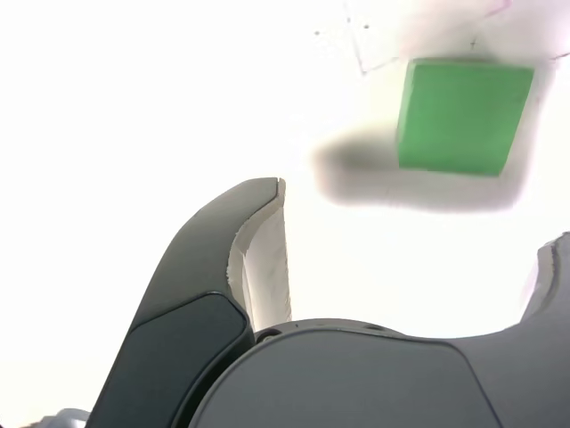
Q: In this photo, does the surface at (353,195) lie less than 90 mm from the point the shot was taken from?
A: Nope
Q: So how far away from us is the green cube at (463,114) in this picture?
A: The depth of the green cube at (463,114) is 131 mm.
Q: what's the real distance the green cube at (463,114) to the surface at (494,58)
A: Measured in 3D, the distance from the green cube at (463,114) to the surface at (494,58) is 46 mm.
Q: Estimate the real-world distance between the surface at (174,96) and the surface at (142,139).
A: Measured point to point, the surface at (174,96) and the surface at (142,139) are 37 mm apart.
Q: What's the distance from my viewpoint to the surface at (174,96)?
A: The camera sees the surface at (174,96) at a depth of 199 mm.
